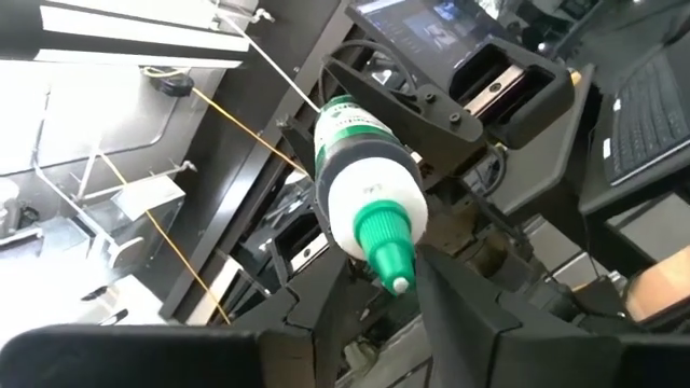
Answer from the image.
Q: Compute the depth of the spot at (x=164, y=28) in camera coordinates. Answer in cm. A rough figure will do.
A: The estimated depth of the spot at (x=164, y=28) from the camera is 146 cm.
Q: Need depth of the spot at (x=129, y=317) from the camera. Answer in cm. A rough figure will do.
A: The distance from the camera to the spot at (x=129, y=317) is 396 cm.
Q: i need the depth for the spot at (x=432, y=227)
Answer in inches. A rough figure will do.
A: The spot at (x=432, y=227) is at a depth of 8 in.
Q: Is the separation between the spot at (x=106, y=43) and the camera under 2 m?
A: Yes
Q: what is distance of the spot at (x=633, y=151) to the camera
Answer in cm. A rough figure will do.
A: From where the picture was taken, the spot at (x=633, y=151) is about 59 cm away.
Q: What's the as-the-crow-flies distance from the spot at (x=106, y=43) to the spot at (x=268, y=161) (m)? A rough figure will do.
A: The distance separating the spot at (x=106, y=43) and the spot at (x=268, y=161) is roughly 2.20 m.
